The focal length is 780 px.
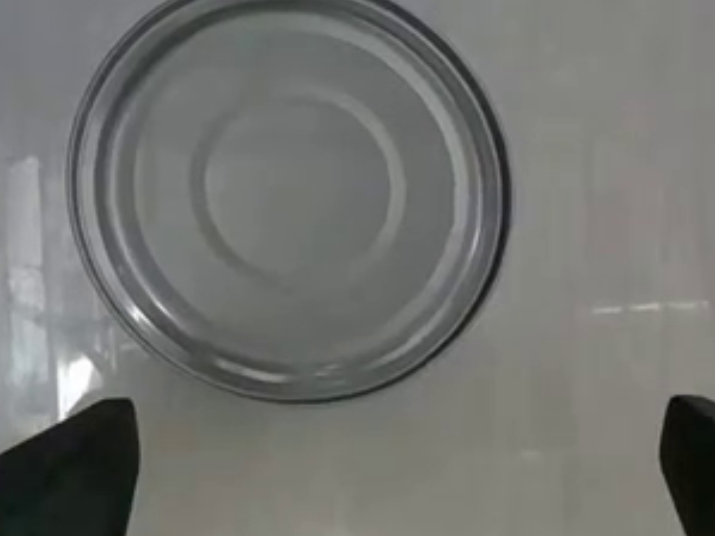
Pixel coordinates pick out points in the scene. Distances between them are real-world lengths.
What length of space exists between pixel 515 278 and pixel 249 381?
0.07 metres

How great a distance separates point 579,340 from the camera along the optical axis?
0.20 meters

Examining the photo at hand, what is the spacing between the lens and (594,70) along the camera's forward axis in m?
0.21

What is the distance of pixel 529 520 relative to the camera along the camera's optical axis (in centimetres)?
18.9

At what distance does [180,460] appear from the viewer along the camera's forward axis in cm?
17.5

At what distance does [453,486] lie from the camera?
0.19m

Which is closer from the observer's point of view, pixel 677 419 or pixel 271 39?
pixel 677 419

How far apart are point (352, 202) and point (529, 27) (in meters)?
0.07

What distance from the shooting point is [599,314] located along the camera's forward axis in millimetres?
201

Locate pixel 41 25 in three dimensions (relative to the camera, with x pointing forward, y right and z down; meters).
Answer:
(0.186, -0.075, -0.057)

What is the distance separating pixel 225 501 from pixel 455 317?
7.1 cm

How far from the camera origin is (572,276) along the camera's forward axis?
0.661ft

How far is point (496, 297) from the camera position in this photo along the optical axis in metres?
0.20

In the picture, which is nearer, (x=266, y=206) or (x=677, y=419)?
(x=677, y=419)

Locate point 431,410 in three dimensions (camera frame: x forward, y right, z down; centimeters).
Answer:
(18.8, 1.8, 3.5)

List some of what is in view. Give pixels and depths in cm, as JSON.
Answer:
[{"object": "tin", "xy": [290, 178], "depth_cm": 19.1}]

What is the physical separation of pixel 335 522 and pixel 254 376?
39 millimetres

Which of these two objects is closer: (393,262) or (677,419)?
(677,419)
